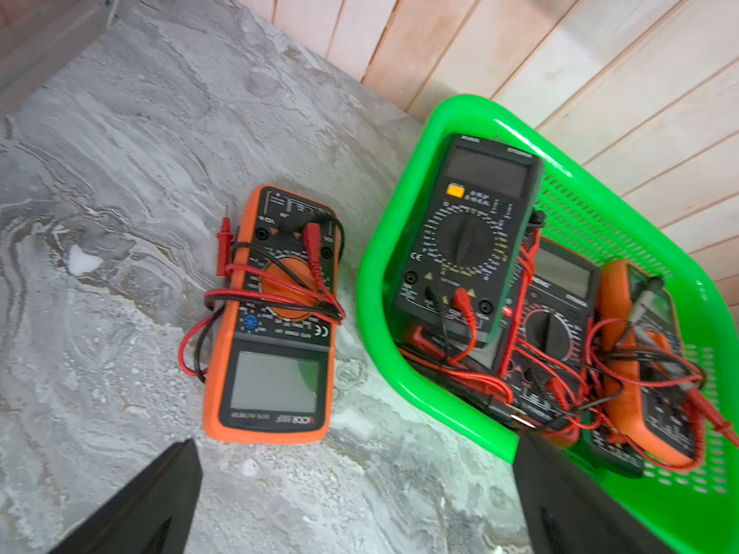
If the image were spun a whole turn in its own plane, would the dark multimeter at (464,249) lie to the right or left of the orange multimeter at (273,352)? right
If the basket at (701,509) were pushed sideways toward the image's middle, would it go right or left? left
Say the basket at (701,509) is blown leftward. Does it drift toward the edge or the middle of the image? the middle
